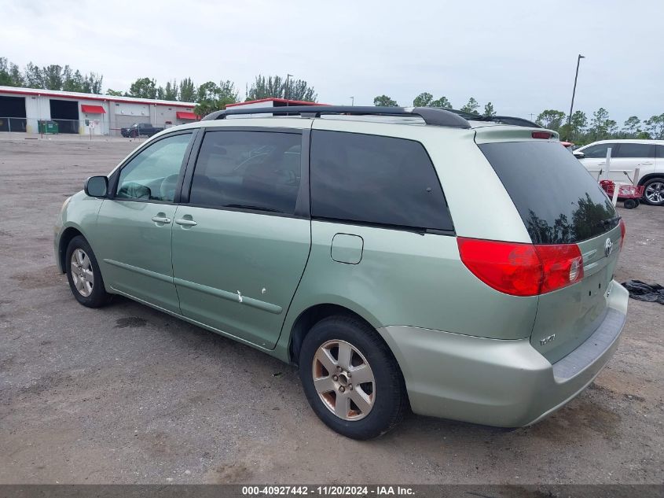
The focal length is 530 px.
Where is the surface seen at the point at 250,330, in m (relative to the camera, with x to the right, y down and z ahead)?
(-0.54, 0.53, 3.52)

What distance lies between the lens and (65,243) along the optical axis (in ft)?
16.9

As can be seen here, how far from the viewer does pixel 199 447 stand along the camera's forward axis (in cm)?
297

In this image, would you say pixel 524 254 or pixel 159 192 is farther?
pixel 159 192

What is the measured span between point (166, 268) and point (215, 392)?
1.03 metres

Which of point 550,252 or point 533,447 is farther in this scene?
point 533,447

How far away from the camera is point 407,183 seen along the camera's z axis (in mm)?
2775

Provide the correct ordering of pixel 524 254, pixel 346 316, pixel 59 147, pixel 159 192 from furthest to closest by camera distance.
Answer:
pixel 59 147
pixel 159 192
pixel 346 316
pixel 524 254

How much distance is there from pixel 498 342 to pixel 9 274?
219 inches

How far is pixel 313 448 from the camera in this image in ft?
9.80

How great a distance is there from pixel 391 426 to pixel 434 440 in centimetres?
39

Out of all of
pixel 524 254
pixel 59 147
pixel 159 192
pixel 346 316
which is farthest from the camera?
pixel 59 147

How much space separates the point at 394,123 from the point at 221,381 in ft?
6.93

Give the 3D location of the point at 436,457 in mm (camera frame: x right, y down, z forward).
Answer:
(578, 1151, 2945)

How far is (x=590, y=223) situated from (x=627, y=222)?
1051cm

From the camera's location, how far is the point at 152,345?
4.25 m

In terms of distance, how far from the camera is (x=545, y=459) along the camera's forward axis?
2.96 metres

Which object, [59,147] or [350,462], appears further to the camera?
[59,147]

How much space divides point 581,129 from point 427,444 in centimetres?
4027

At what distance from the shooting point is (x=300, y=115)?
3.55 m

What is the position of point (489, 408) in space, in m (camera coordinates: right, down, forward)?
(0.75, 0.76, 2.54)

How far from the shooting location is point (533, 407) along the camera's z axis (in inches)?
97.7

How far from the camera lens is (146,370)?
384cm
